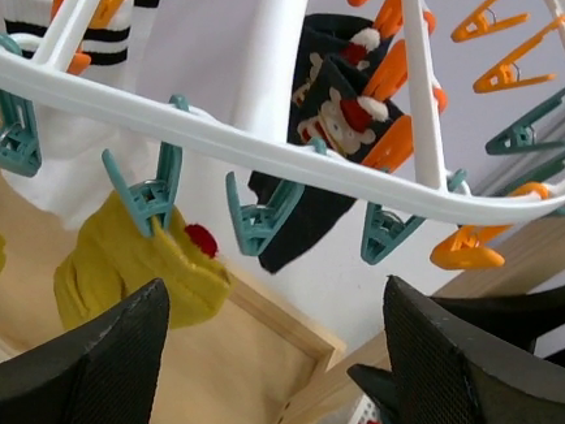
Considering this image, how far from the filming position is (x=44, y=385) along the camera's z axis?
74 mm

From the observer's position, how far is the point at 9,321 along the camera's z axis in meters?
0.522

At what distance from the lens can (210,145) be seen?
0.614 ft

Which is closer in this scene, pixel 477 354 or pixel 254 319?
pixel 477 354

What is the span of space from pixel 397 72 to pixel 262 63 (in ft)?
0.392

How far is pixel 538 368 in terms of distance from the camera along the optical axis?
0.273ft

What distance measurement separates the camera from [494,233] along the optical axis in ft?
0.834

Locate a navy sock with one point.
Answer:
(309, 128)

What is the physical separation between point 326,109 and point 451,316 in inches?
9.51

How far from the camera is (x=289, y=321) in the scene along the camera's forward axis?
64.0cm

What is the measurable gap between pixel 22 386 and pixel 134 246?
0.188 metres

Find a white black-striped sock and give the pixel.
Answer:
(70,154)

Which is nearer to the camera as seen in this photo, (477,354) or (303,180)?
(477,354)

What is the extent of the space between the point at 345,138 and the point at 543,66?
2.015 ft

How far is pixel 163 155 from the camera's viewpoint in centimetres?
21.0

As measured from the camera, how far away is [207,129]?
0.184 metres

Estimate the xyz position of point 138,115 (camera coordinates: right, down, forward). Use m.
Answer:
(-0.048, -0.032, 0.169)

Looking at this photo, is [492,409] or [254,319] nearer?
[492,409]

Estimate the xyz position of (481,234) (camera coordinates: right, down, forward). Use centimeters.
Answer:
(10.1, 1.2, 25.9)
